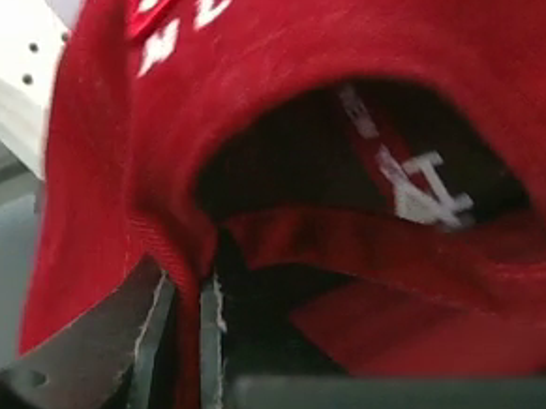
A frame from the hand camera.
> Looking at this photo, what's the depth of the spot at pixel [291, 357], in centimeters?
8.3cm.
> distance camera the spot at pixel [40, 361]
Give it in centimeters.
8.0cm.
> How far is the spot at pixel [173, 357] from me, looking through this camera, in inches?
3.3in.
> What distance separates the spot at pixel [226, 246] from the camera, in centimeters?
12.8cm.
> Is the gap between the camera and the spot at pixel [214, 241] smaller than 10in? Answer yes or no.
Yes.
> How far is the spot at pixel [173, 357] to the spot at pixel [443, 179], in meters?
0.069m.
